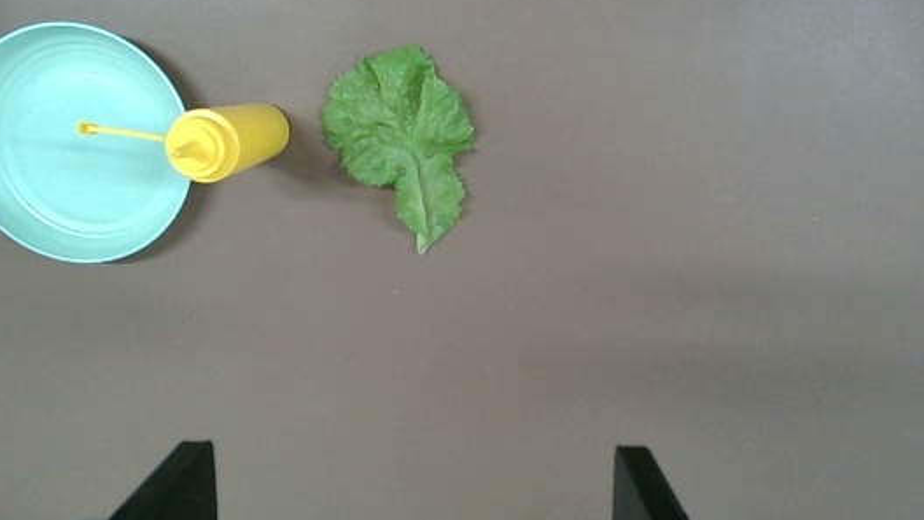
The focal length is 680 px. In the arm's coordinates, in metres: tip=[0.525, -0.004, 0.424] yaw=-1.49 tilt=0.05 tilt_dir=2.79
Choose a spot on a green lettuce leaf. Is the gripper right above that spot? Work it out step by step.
Green lettuce leaf: pixel (399, 135)
Spot straight below the gripper: (458, 206)
Error right in the picture: about -0.048 m
Error up in the picture: about 0.061 m
Picture right, in the arm's axes = (cos(yaw), sin(yaw)) = (cos(-1.49), sin(-1.49)) = (0.081, -0.997)
Picture up, in the arm's axes = (-sin(yaw), cos(yaw)) = (0.997, 0.081)
Move = error right * picture right + error up * picture up = -0.048 * (0.081, -0.997) + 0.061 * (0.997, 0.081) = (0.057, 0.053) m
Goal = tip + move = (0.525, -0.004) + (0.057, 0.053) = (0.582, 0.049) m
Distance to move = sqrt(0.057^2 + 0.053^2) = 0.078 m
Lined up (within 0.02 m)? 0.078 >= 0.02, so no
